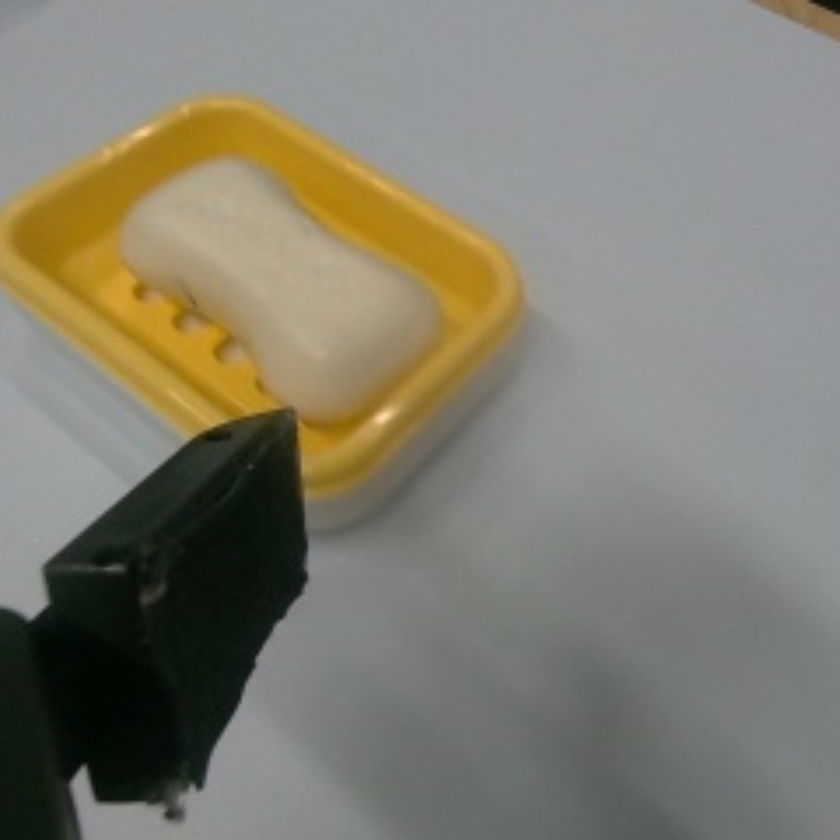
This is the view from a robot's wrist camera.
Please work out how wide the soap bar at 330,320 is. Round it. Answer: Somewhere near 0.04 m.
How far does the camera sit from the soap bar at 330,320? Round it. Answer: The camera is 0.19 m from the soap bar at 330,320.
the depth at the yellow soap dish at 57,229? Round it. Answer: Depth: 0.21 m.
